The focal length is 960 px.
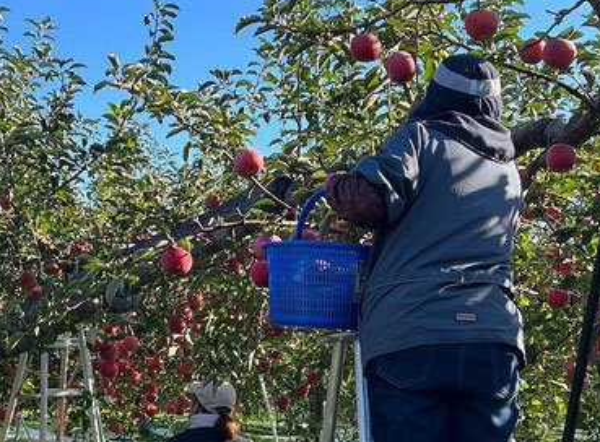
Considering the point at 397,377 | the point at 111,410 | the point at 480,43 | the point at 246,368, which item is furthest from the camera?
the point at 111,410

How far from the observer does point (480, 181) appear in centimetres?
246

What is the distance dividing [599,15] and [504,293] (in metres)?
1.06

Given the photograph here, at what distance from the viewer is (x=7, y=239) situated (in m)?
4.75

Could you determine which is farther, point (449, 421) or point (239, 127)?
point (239, 127)

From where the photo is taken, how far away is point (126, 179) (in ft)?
16.4

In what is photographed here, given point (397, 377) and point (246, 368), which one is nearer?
point (397, 377)

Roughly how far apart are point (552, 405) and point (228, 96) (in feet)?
7.24

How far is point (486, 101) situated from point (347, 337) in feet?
2.54

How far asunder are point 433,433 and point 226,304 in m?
3.11

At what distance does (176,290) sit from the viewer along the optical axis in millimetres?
5423

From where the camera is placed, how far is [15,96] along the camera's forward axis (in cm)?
478

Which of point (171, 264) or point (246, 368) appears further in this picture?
point (246, 368)

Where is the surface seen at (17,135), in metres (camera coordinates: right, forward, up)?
(-1.28, 4.26, 0.39)

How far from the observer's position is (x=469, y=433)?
2.30m

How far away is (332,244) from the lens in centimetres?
247

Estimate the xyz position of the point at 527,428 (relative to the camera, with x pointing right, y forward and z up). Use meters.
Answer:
(1.12, 4.82, -1.03)

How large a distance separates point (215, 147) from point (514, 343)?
77.1 inches

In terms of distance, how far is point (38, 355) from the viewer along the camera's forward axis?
16.2 feet

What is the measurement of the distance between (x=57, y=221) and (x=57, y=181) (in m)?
0.40

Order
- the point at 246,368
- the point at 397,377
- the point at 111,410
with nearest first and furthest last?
the point at 397,377, the point at 246,368, the point at 111,410

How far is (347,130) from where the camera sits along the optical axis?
4.12 metres

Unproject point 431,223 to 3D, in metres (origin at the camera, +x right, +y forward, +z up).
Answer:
(0.32, 2.37, -0.01)
